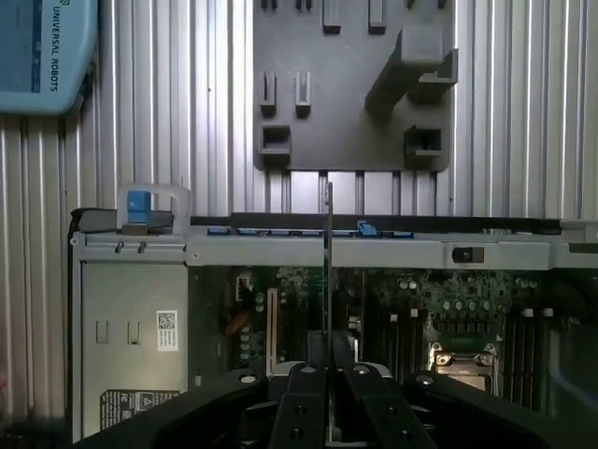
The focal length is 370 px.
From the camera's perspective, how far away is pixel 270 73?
1.221ft

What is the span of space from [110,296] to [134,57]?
0.923 ft

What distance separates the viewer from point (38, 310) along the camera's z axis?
0.393 m

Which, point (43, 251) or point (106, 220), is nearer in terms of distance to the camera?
point (106, 220)

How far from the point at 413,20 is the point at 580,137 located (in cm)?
22.0

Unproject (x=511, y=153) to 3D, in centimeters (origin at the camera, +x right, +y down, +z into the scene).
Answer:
(23.1, -8.1, 39.4)

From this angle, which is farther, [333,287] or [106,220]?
[333,287]

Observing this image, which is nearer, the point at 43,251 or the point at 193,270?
the point at 193,270

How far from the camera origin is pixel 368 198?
0.395 meters

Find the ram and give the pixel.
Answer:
(327, 253)

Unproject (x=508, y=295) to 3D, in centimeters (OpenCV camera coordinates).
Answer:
(21.8, 6.9, 37.7)

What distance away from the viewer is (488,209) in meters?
0.396

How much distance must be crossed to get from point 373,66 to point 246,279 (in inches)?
9.99

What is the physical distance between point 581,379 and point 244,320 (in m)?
0.319

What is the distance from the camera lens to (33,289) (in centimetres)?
39.2

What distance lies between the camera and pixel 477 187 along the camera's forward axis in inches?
15.56

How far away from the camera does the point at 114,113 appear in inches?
15.26

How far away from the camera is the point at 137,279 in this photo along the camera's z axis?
227 mm
